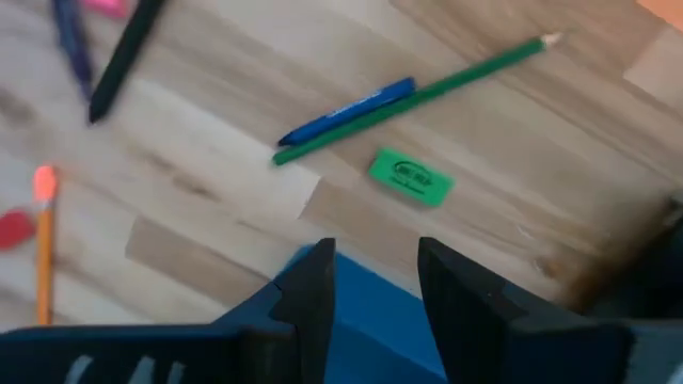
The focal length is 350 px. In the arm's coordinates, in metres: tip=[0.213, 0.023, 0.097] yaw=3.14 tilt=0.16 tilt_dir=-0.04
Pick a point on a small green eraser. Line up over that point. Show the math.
Small green eraser: pixel (397, 170)
Going straight down, the gripper lands at: (394, 163)
Gap right in the picture ≈ 0.002 m
Gap up in the picture ≈ -0.004 m
Picture right, in the arm's axes = (cos(yaw), sin(yaw)) = (cos(3.14), sin(3.14)) = (-1.000, 0.002)
Picture up, in the arm's axes = (-sin(yaw), cos(yaw)) = (-0.002, -1.000)
Move = gap right × picture right + gap up × picture up = 0.002 × (-1.000, 0.002) + (-0.004) × (-0.002, -1.000) = (-0.002, 0.004) m
Target = tip + move = (0.213, 0.023) + (-0.002, 0.004) = (0.211, 0.027) m
Length of the move = √((-0.002)² + 0.004²) = 0.004 m
Already lined up (within 0.02 m)? 0.004 < 0.02, so yes
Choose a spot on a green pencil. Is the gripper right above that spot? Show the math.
Green pencil: pixel (541, 43)
Going straight down, the gripper lands at: (394, 163)
Gap right in the picture ≈ 0.073 m
Gap up in the picture ≈ 0.066 m
Picture right, in the arm's axes = (cos(yaw), sin(yaw)) = (cos(3.14), sin(3.14)) = (-1.000, 0.002)
Picture up, in the arm's axes = (-sin(yaw), cos(yaw)) = (-0.002, -1.000)
Move = gap right × picture right + gap up × picture up = 0.073 × (-1.000, 0.002) + 0.066 × (-0.002, -1.000) = (-0.073, -0.066) m
Target = tip + move = (0.213, 0.023) + (-0.073, -0.066) = (0.140, -0.043) m
Length of the move = √((-0.073)² + (-0.066)²) = 0.098 m
Lined up (within 0.02 m)? 0.098 ≥ 0.02, so no
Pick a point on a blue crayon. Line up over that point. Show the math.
Blue crayon: pixel (397, 91)
Going straight down, the gripper lands at: (394, 163)
Gap right in the picture ≈ 0.000 m
Gap up in the picture ≈ 0.042 m
Picture right, in the arm's axes = (cos(yaw), sin(yaw)) = (cos(3.14), sin(3.14)) = (-1.000, 0.002)
Picture up, in the arm's axes = (-sin(yaw), cos(yaw)) = (-0.002, -1.000)
Move = gap right × picture right + gap up × picture up = 0.000 × (-1.000, 0.002) + 0.042 × (-0.002, -1.000) = (0.000, -0.042) m
Target = tip + move = (0.213, 0.023) + (0.000, -0.042) = (0.213, -0.019) m
Length of the move = √(0.000² + (-0.042)²) = 0.042 m
Already lined up (within 0.02 m)? 0.042 ≥ 0.02, so no
